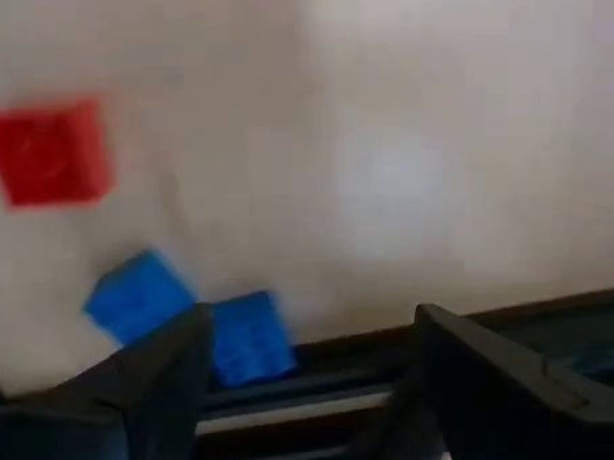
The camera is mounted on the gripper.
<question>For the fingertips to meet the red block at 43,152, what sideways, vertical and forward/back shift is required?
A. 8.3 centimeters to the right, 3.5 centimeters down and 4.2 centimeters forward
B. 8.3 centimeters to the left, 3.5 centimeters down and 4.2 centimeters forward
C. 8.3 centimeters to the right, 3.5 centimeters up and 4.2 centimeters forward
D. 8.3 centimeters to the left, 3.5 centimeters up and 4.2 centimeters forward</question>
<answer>D.</answer>
